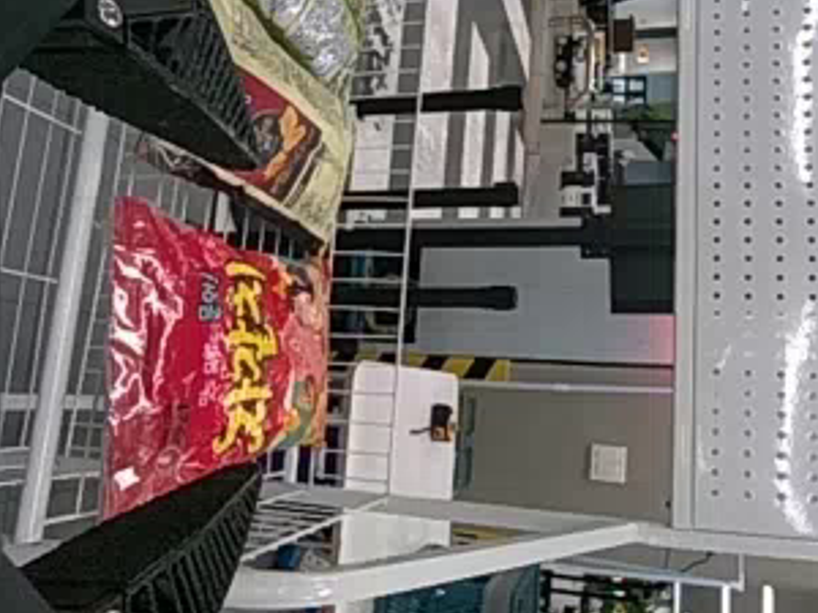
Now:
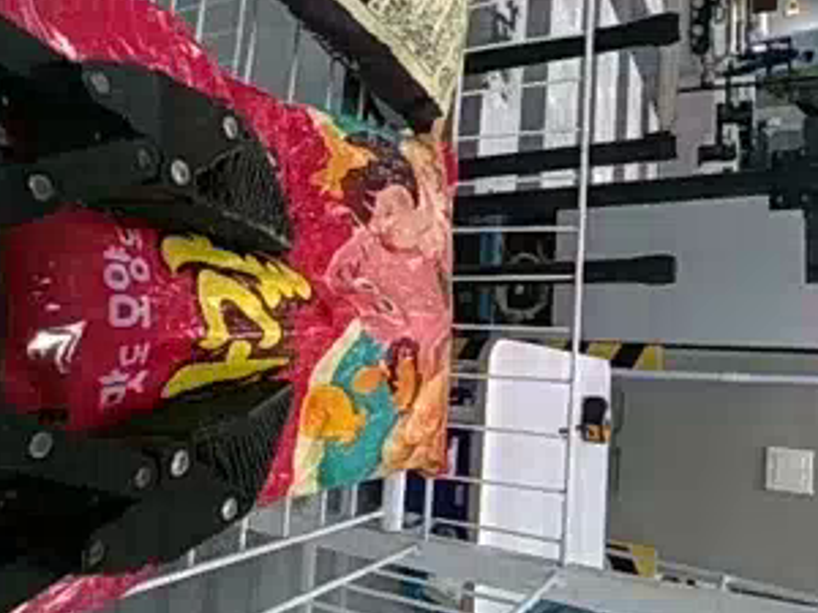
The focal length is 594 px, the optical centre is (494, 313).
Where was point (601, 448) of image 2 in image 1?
[447, 446]
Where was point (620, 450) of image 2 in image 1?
[471, 450]
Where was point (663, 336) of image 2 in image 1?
[509, 352]
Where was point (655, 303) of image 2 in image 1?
[502, 325]
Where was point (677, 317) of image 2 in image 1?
[521, 336]
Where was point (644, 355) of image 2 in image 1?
[495, 368]
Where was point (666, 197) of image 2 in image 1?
[505, 242]
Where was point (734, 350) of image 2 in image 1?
[568, 364]
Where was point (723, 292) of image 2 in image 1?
[560, 315]
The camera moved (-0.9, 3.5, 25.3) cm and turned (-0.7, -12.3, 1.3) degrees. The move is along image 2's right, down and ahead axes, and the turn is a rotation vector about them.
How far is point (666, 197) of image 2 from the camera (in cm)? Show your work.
Match in image 1: (505, 242)
Lens distortion: small
With the camera's turn undone = (505, 242) rotated by (0.7, 12.3, -1.3) degrees = (633, 231)
Shift in y = 231 - 197 = 34 px
Pixels from centre = 231 - 313 = -82 px
Depth = (focal length * move down - pixels from centre * move ahead) / shift = (594 * 3.5 - (-82) * 25.3) / 34 = (2079 - (-2074.6)) / 34 = 4153.6 / 34 = 122.2 cm
